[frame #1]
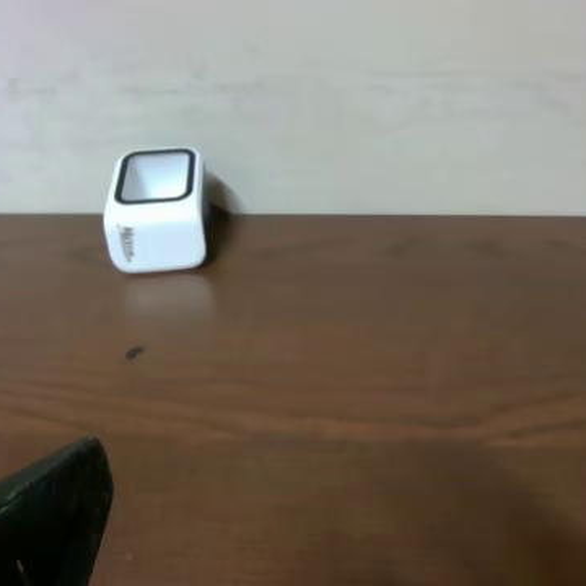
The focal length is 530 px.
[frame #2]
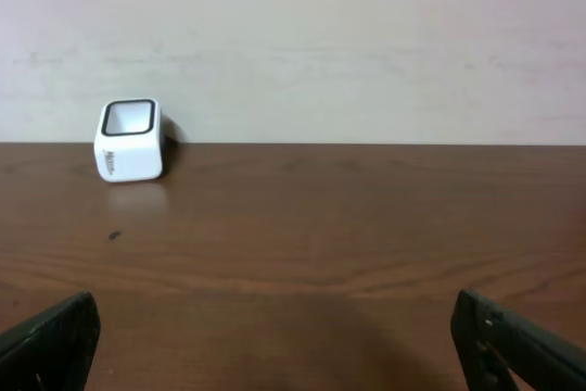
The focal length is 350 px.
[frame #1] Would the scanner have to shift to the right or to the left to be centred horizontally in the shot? right
